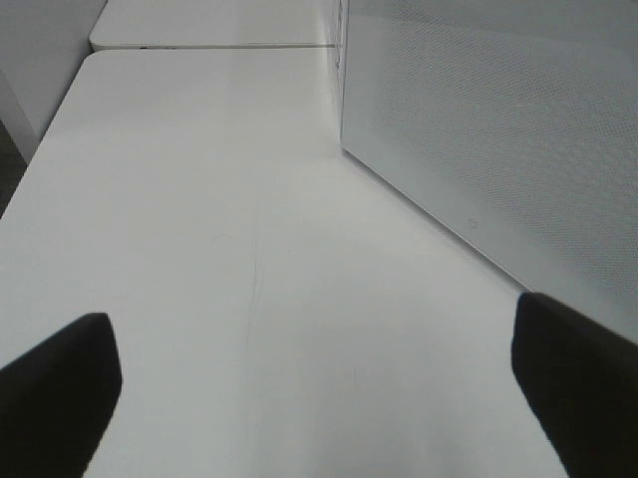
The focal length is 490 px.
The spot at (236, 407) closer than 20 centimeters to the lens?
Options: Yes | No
No
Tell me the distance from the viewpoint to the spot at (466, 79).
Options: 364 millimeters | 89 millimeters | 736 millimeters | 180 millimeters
364 millimeters
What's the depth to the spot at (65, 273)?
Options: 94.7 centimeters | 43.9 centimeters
43.9 centimeters
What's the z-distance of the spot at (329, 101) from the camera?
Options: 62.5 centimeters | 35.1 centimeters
62.5 centimeters
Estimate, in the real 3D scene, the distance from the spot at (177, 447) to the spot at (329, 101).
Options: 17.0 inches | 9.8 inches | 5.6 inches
17.0 inches
